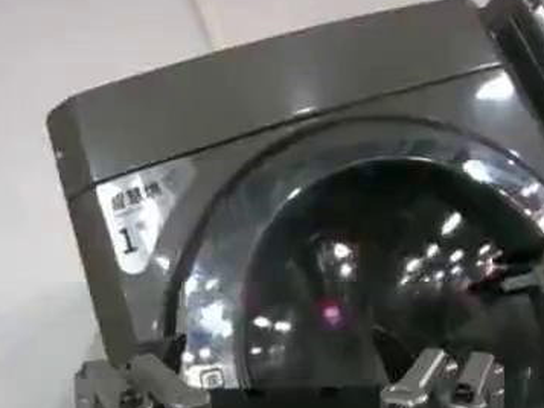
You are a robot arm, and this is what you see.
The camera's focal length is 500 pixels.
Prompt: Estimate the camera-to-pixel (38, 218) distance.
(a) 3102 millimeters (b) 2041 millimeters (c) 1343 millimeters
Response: (c)

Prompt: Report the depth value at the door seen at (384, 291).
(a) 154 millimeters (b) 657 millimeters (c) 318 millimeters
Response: (b)

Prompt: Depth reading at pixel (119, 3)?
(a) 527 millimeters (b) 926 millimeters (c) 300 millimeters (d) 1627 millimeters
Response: (d)

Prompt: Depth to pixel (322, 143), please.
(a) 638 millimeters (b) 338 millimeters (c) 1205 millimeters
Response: (a)

